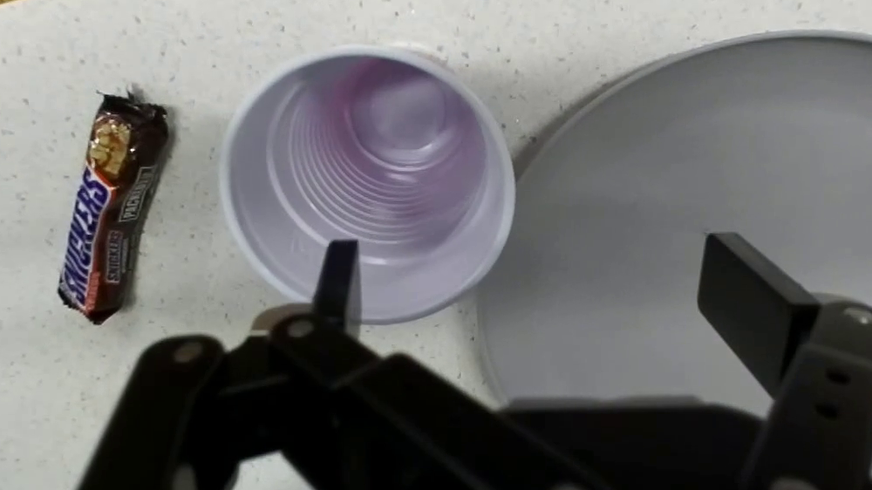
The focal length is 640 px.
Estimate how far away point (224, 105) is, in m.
0.317
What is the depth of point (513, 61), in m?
0.294
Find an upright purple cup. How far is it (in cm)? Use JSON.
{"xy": [370, 180], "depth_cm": 29.5}
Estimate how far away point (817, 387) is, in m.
0.086
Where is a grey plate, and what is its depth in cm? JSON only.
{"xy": [633, 146], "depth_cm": 29.8}
